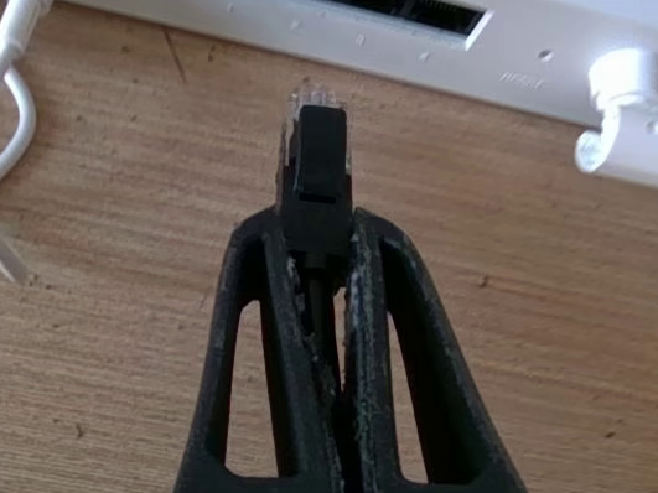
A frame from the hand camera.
Please report the distance between the lens and point (438, 104). Answer in centimetres.
Answer: approximately 18.0 cm
how about point (609, 273), is it farther than 44 cm from the camera
Answer: no
depth from camera for point (129, 48)
Answer in centimetres.
Answer: approximately 16.3 cm
Please report the distance between the lens and point (473, 14). Answer in centimetres.
Answer: approximately 16.5 cm
